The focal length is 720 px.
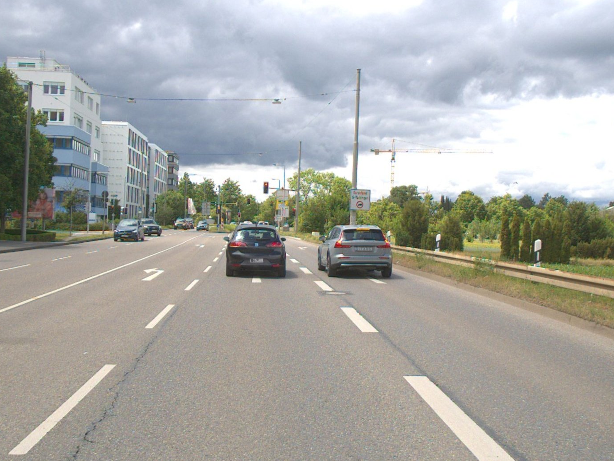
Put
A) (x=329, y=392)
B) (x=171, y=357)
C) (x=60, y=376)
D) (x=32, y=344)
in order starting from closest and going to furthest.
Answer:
(x=329, y=392) < (x=60, y=376) < (x=171, y=357) < (x=32, y=344)

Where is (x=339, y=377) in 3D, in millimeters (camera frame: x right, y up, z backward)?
(325, -1415, -7276)

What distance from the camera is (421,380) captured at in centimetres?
726

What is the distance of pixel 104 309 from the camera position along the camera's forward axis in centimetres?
1217

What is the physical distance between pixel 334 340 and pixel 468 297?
6581 mm

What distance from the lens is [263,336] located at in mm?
9704

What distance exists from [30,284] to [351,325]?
30.5ft

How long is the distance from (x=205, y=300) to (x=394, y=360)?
261 inches

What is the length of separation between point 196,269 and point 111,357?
49.0 ft

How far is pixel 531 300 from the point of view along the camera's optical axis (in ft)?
43.9

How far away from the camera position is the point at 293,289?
16.6m

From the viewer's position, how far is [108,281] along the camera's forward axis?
1787cm

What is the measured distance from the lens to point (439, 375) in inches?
290

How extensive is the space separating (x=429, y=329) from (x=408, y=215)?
63.3 m

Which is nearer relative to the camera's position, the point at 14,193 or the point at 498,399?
the point at 498,399

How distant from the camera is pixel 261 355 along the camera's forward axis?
8399mm

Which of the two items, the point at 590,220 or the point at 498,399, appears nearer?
the point at 498,399

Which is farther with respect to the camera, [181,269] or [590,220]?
[590,220]

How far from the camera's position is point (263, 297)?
14.8 m

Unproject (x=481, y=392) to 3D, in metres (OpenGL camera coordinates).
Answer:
(1.61, -1.42, -6.70)

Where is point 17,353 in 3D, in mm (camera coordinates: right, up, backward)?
(-3336, -1353, -8133)

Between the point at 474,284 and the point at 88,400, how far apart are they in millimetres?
12095

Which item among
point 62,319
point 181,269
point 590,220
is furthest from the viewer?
point 590,220
